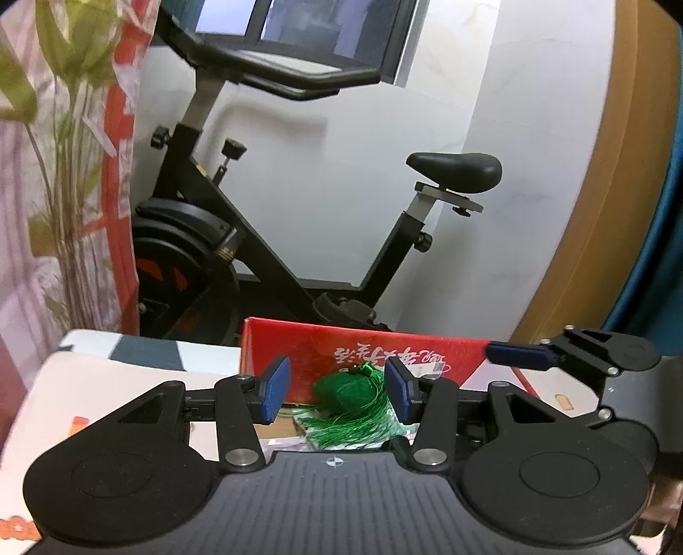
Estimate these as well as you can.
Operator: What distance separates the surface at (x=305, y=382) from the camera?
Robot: Approximately 33.7 cm.
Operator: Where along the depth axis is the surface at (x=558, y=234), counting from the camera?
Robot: Approximately 58.8 cm.
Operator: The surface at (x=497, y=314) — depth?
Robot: Approximately 77.3 cm.
